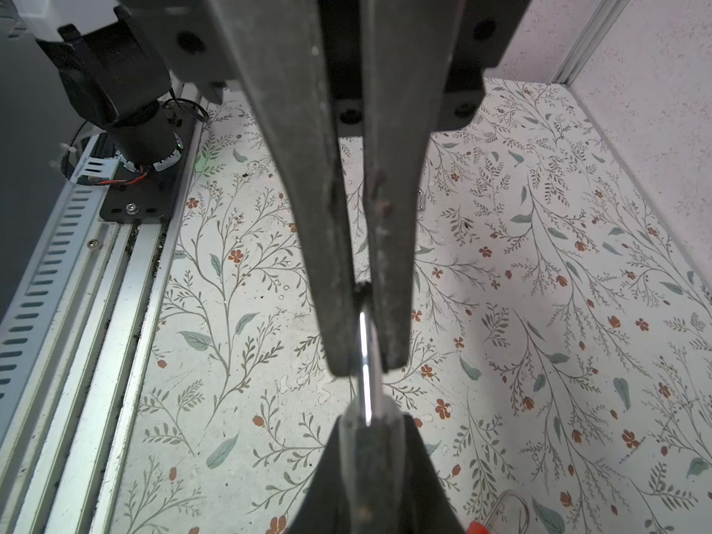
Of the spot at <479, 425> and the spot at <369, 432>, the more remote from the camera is the spot at <479, 425>.
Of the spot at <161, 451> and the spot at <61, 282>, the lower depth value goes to the spot at <161, 451>.
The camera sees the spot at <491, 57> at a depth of 9.1cm.
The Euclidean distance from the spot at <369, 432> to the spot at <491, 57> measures 10.6cm.
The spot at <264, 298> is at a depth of 33.6cm.
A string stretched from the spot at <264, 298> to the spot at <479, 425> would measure 25.2cm.
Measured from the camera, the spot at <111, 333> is 30.8cm away.
